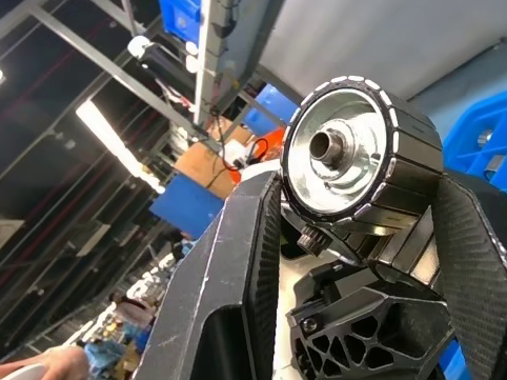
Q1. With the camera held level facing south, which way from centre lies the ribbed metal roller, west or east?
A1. West.

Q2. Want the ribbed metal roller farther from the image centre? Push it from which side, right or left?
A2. Left.

